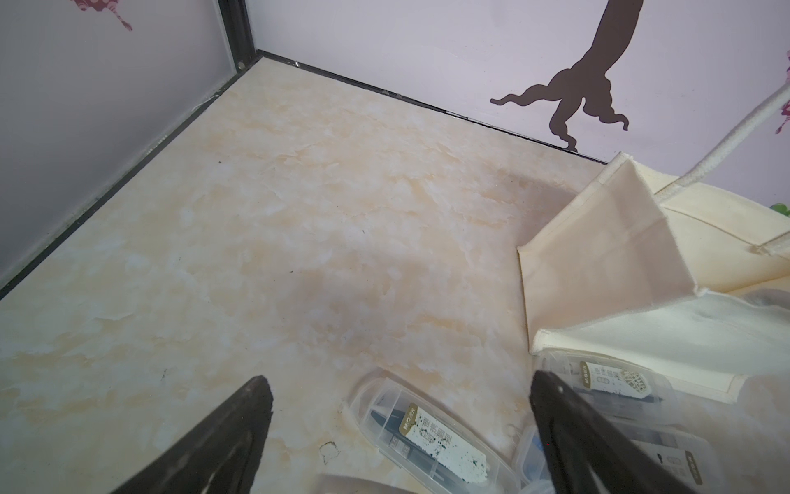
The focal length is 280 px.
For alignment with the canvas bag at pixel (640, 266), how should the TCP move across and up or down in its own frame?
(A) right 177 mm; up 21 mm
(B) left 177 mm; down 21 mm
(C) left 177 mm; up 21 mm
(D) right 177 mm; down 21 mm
D
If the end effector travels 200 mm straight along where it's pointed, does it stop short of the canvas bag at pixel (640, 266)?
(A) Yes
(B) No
B
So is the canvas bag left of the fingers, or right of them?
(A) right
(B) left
A
